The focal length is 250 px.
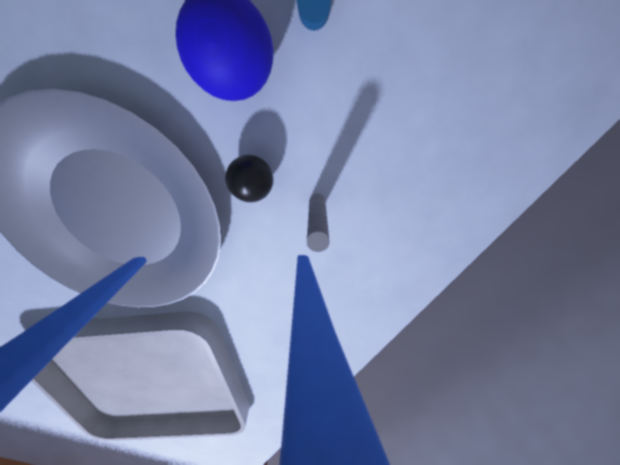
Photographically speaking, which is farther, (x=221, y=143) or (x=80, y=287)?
(x=80, y=287)

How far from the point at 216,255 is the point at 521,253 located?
1.428ft

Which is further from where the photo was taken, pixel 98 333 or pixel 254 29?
pixel 98 333

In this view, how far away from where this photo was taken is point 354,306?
34.0 centimetres

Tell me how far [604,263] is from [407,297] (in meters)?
0.221

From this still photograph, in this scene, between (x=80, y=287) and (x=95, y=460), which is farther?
(x=95, y=460)

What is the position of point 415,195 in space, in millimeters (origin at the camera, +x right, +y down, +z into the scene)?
(111, -39, 266)

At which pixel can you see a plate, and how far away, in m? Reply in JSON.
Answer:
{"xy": [103, 198], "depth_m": 0.270}

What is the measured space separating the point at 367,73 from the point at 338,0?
0.180 ft

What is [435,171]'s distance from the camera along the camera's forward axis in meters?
0.255

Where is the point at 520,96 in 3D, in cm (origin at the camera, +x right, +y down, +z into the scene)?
(18.6, -12.0, 22.3)

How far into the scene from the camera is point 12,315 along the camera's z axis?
360 mm

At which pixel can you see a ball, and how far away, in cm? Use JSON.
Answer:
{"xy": [249, 178], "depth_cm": 21.8}

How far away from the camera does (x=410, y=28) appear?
0.202 metres

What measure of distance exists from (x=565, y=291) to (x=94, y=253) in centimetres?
57.6

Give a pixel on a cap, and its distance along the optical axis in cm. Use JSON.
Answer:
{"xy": [314, 13], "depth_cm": 18.1}

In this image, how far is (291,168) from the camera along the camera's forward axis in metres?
0.256

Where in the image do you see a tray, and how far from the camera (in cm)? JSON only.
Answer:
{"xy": [147, 379], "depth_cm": 41.9}

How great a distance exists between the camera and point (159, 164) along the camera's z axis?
24.6cm

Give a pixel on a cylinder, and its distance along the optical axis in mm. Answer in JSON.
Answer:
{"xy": [318, 224], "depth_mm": 201}

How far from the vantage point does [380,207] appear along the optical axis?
27.4 centimetres

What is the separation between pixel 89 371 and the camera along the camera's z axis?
0.412 m
